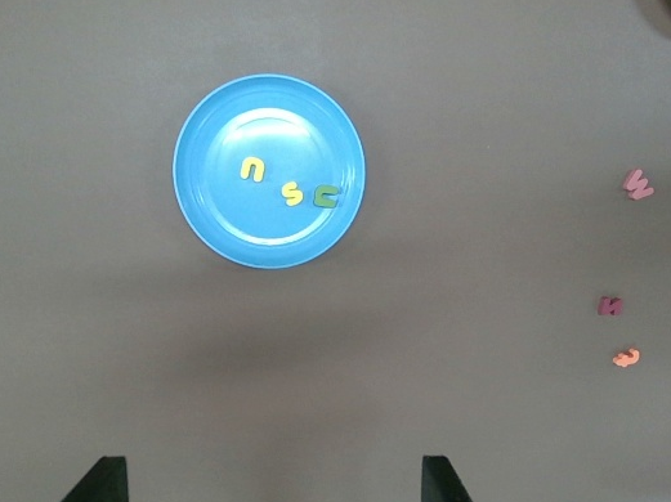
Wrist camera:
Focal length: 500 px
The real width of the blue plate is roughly 19.6 centimetres.
